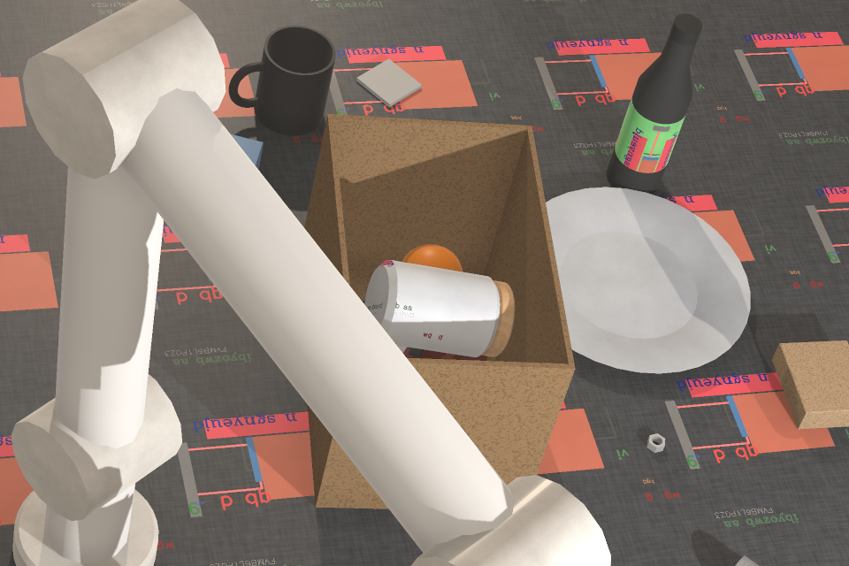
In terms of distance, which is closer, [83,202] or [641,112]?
[83,202]

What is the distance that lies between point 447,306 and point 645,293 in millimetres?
394

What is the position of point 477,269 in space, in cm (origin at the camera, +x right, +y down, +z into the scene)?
(5.4, -1.4, 229.7)

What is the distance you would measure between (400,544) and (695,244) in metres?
0.525

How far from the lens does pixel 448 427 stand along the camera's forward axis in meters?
1.528

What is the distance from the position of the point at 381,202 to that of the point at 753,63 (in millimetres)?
614

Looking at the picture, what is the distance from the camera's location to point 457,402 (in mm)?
1978

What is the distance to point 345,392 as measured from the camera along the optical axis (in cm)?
151.9

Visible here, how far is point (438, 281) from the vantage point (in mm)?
2002

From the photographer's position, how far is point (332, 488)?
2060 millimetres

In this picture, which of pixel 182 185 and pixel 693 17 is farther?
pixel 693 17

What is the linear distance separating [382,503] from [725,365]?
1.384 ft

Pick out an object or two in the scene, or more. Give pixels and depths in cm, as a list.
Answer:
- mug [290,80]: 233.4 cm
- tile [388,82]: 246.9 cm

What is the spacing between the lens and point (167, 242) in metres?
2.263

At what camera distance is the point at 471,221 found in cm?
224.0

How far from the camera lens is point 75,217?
164.5cm

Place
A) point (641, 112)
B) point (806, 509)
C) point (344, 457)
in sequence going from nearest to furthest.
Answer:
point (344, 457) < point (806, 509) < point (641, 112)

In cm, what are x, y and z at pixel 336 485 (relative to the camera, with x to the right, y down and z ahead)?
(-8.1, 18.8, 205.7)
